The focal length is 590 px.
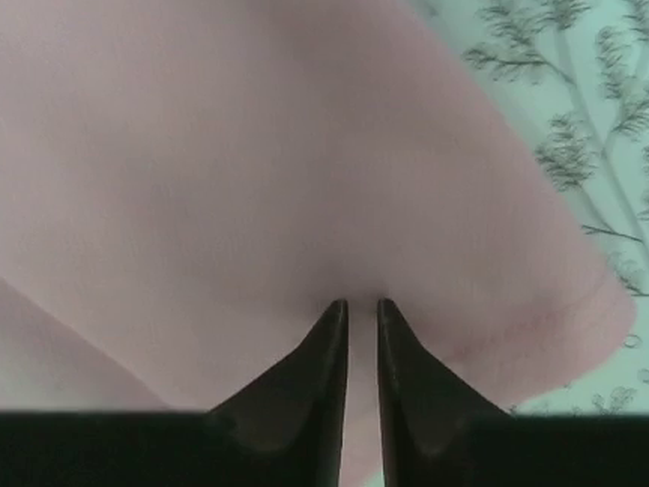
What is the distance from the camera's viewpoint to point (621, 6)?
118 mm

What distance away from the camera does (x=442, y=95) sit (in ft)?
0.411

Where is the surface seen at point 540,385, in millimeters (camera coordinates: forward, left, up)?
(160, -60, -39)

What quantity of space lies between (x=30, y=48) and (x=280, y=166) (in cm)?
5.4

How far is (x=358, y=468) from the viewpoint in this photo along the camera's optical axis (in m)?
0.179

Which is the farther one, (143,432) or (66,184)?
(66,184)

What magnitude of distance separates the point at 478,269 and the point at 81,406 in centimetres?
11.2

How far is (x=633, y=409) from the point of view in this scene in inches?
6.93

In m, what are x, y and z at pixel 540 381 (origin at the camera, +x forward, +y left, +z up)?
(0.160, -0.060, -0.038)

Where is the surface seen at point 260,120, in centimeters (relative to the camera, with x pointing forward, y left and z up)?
(12.7, 1.4, 2.6)

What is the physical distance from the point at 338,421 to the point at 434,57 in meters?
0.079

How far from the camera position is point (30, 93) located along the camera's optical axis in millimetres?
124

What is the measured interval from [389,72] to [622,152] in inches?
2.35

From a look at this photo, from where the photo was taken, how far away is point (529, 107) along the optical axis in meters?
0.129

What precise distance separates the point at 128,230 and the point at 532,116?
0.096 m

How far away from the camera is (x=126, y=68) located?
12.2 centimetres

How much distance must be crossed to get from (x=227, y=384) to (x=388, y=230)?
6.1cm

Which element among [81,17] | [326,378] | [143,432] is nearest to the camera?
[143,432]

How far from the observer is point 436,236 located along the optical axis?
0.140 metres

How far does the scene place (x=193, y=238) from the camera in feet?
0.459

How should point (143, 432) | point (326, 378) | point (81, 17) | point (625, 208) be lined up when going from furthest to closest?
point (625, 208), point (81, 17), point (326, 378), point (143, 432)

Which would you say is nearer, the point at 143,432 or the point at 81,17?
the point at 143,432
